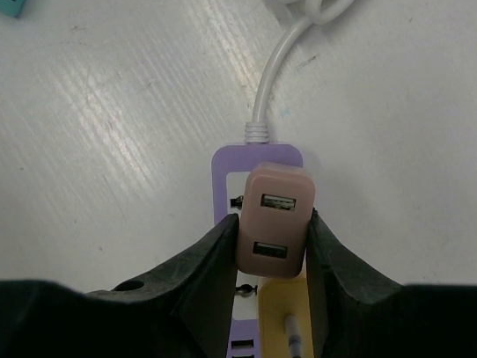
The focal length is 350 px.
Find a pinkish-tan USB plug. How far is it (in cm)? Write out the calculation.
Position in the image: (278, 205)
Edges: (241, 215), (307, 226)
Span in the image = sqrt((307 - 241)^2 + (226 - 215)^2) = 67 px
Physical span: about 2.5 cm
Distance from the camera = focal length * physical span / span in the image = 350 * 2.5 / 67 = 13.1 cm
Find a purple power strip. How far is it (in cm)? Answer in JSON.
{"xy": [235, 157], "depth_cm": 18.0}
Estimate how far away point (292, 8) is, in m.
0.201
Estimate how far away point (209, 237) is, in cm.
11.2
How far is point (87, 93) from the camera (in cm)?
19.7
